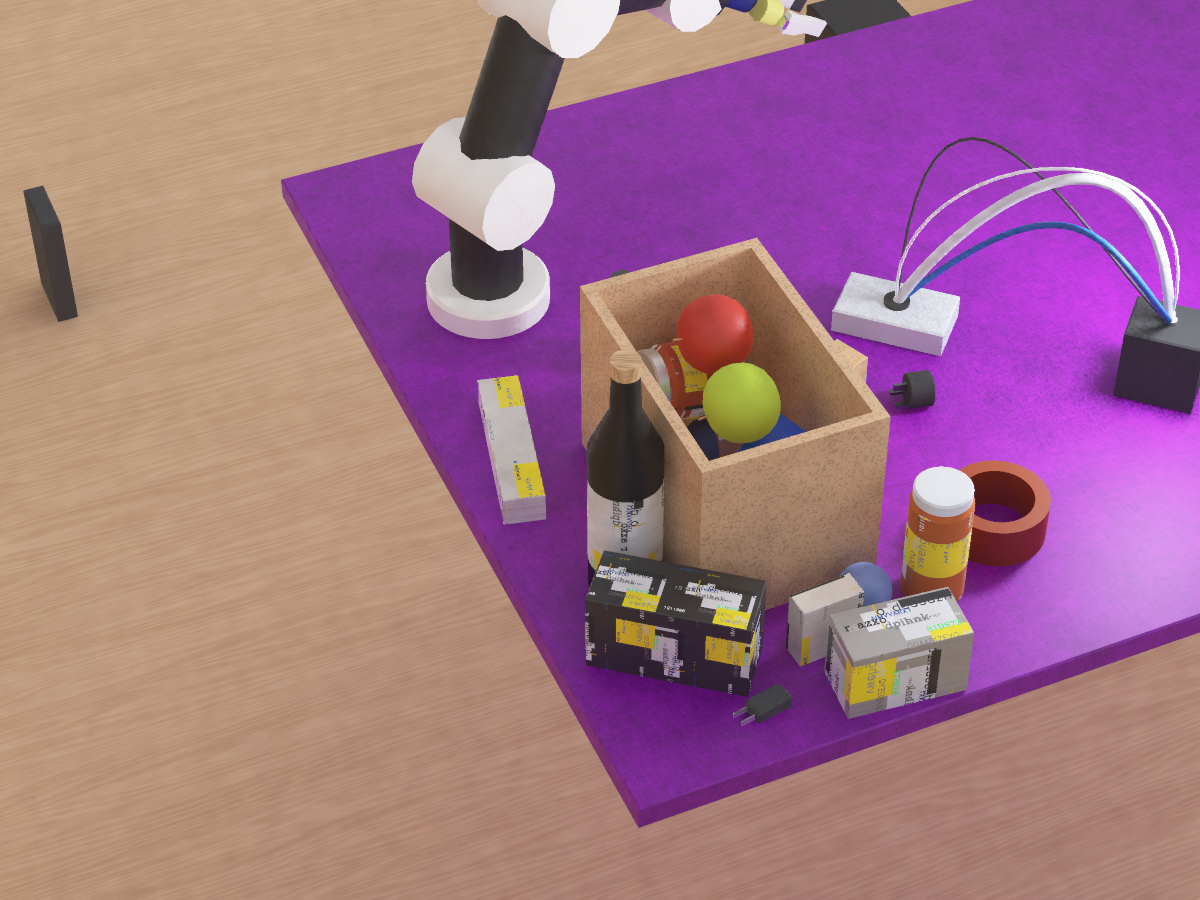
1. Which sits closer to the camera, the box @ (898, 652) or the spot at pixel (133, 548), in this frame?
the box @ (898, 652)
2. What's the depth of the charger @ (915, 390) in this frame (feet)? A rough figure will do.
about 9 feet
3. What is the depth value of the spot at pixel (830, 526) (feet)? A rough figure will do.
about 9 feet
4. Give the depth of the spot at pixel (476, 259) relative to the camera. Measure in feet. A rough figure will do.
about 10 feet
